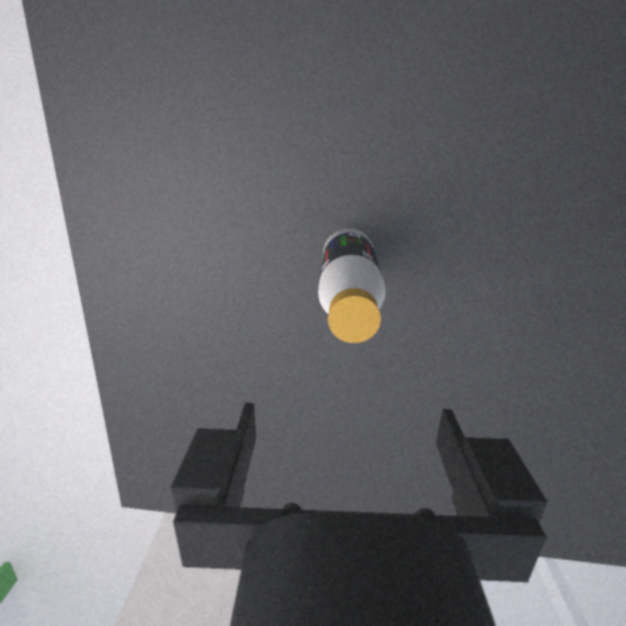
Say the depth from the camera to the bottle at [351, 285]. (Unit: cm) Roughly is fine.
22 centimetres
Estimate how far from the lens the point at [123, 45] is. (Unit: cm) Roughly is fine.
28 centimetres
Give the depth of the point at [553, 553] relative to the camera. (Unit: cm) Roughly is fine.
50 centimetres
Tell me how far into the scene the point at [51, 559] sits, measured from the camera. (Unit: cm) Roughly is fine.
208 centimetres
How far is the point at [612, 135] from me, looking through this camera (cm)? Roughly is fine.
28 centimetres
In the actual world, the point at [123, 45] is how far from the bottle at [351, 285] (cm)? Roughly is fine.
25 centimetres
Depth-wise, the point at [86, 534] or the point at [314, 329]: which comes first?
the point at [314, 329]
